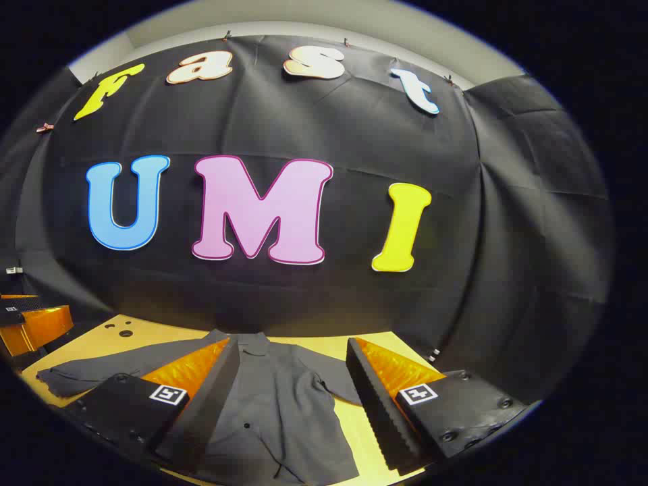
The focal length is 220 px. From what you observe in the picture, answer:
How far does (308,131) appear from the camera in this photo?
511 millimetres

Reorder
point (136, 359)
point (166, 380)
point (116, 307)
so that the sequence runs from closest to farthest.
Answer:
point (166, 380) → point (136, 359) → point (116, 307)

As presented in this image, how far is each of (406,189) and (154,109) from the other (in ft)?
2.637

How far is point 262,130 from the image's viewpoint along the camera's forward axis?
18.83 inches

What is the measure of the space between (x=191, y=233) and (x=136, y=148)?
34.2 centimetres

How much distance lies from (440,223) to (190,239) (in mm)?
787

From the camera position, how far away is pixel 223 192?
1.578 ft

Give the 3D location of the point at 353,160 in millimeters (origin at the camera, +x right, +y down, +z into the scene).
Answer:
(87, -255, 557)

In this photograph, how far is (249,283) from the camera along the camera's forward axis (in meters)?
0.574

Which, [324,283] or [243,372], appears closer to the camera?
[243,372]

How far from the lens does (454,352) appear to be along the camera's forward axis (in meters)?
0.684

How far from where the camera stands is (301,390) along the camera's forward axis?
0.385m

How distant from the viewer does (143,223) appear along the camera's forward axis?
427 millimetres

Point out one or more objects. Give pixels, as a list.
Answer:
- sleeve (114, 367)

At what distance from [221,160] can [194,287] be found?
41.6cm

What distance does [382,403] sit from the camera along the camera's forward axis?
6.5 centimetres

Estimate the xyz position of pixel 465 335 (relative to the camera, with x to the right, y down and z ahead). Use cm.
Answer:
(60.1, 41.2, 67.4)

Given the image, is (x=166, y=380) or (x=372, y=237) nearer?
(x=166, y=380)
